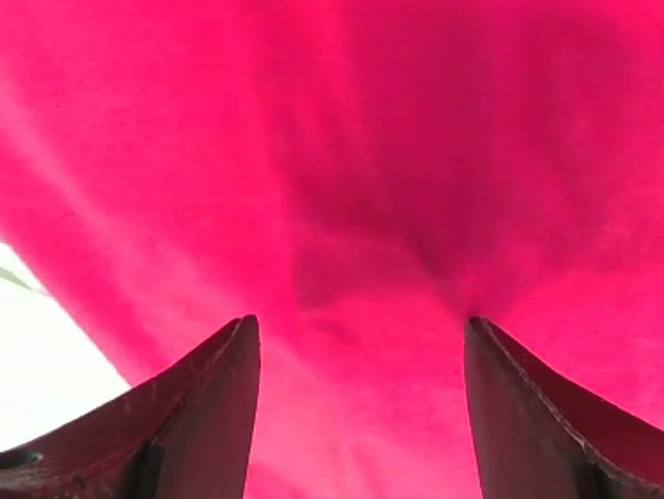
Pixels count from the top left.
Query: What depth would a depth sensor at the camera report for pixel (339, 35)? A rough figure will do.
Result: Roughly 5 inches.
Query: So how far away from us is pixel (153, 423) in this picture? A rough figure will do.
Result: Roughly 3 inches.
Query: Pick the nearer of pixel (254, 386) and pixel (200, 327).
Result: Pixel (254, 386).
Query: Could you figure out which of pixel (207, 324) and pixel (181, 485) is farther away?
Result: Pixel (207, 324).
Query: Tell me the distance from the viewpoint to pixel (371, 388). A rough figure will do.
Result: Roughly 7 inches.
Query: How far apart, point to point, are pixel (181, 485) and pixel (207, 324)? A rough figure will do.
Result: Roughly 4 inches.
